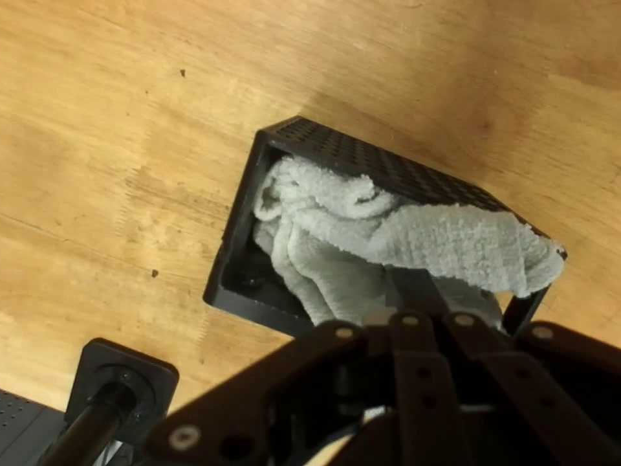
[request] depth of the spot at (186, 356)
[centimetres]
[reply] 37 cm.
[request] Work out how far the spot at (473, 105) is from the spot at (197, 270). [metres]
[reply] Close to 0.22 m.
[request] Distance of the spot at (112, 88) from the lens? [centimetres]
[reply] 32 cm, roughly.
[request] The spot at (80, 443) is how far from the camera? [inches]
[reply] About 13 in.
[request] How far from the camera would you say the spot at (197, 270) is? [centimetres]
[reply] Looks like 35 cm.
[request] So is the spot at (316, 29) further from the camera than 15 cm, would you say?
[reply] Yes.
